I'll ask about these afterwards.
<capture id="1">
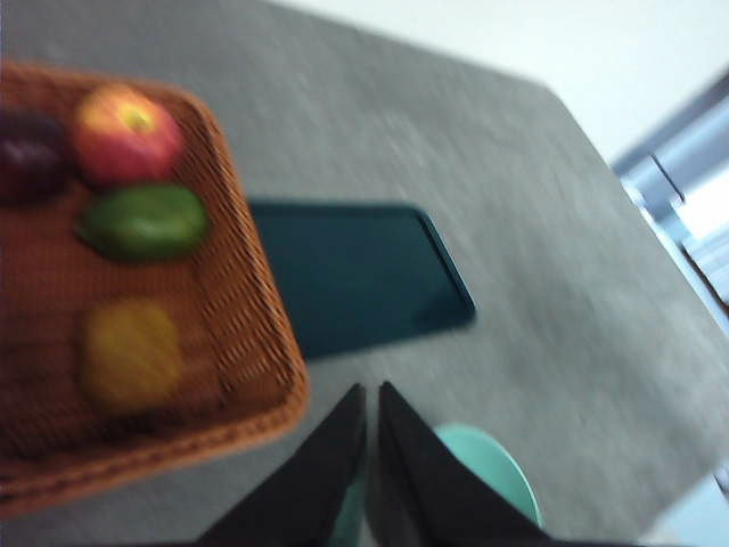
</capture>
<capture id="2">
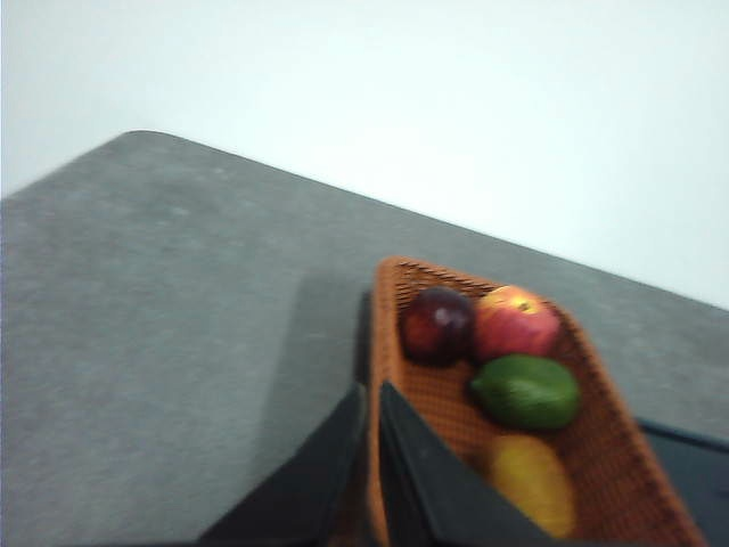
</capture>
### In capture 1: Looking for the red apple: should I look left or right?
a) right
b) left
b) left

